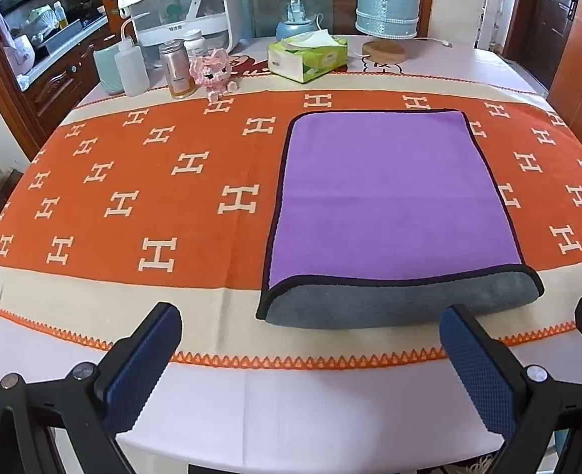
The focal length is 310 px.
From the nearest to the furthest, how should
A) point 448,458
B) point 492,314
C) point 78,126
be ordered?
point 448,458 < point 492,314 < point 78,126

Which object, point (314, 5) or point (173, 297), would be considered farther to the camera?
point (314, 5)

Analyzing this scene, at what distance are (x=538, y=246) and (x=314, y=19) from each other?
2.074ft

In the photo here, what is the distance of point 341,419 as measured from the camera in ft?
0.748

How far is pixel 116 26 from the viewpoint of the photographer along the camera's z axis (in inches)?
25.82

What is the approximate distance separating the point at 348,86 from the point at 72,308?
1.844 feet

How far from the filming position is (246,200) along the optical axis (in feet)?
1.208

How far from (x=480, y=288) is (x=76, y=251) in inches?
19.13

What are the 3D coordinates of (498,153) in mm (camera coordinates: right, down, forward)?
(324, -126, 390)

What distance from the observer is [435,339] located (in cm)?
25.7

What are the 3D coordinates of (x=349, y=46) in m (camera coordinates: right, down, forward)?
(0.138, -0.458, 0.635)

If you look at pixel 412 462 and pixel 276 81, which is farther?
pixel 276 81

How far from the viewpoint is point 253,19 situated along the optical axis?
700 mm

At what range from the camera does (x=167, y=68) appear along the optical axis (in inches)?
18.90

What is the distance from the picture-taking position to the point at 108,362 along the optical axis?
0.073 m

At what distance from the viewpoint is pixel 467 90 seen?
1.642 ft

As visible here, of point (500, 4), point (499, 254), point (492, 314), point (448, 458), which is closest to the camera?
point (448, 458)

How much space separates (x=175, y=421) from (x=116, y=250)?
0.217 m

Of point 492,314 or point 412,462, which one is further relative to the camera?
point 492,314

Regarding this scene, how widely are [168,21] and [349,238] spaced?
2.166 feet

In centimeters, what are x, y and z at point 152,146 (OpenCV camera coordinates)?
(-22.7, -14.4, 45.1)

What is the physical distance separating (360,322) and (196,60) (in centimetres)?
48.1

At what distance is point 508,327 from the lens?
249 mm
